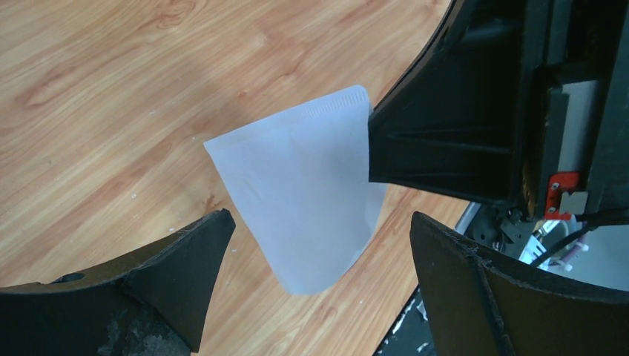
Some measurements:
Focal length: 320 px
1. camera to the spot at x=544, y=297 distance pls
61 millimetres
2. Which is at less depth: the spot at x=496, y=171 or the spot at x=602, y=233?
the spot at x=496, y=171
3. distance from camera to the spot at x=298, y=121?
145 millimetres
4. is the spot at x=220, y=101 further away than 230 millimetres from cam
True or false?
true
